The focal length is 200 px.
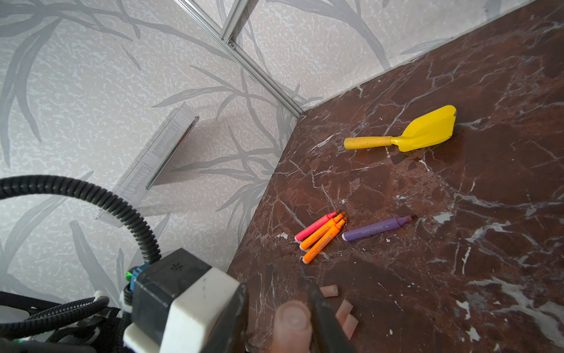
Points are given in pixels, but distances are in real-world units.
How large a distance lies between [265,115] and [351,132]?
0.41 metres

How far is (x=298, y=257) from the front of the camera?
1.471 ft

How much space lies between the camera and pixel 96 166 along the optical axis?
55.7cm

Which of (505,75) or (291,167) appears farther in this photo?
(291,167)

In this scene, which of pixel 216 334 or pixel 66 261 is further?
pixel 66 261

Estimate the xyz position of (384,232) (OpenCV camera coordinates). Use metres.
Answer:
(0.181, 0.083, 0.326)

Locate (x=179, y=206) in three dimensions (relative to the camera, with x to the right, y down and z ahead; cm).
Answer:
(-31.7, 8.9, 66.3)

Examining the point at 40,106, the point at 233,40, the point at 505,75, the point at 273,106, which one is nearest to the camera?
the point at 505,75

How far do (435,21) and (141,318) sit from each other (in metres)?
0.66

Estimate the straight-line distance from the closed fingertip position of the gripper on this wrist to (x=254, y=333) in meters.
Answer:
0.43

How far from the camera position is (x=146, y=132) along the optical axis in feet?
2.03

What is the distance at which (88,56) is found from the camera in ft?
1.81

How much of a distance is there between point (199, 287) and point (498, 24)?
58.6 cm

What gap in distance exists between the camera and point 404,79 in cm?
46.4

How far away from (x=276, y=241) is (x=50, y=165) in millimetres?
615

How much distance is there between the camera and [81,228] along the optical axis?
1.778ft

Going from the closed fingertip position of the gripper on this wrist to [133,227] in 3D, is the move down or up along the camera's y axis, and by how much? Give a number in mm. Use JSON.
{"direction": "up", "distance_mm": 22}

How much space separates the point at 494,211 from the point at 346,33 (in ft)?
1.66

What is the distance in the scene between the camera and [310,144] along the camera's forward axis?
659 millimetres

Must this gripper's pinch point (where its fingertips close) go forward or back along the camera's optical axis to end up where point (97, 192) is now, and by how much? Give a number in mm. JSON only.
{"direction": "forward", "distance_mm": 20}

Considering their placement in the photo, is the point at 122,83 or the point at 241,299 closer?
the point at 241,299

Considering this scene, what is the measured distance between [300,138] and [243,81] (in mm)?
311

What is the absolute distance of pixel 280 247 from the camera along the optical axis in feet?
1.68

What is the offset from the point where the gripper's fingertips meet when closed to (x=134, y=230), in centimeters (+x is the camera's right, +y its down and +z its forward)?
(-8.6, -2.0, 2.8)

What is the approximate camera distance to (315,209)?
1.578ft

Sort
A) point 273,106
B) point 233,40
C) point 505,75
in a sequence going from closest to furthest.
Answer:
point 505,75 < point 233,40 < point 273,106

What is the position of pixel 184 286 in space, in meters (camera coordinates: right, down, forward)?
(-0.044, 0.049, 0.097)
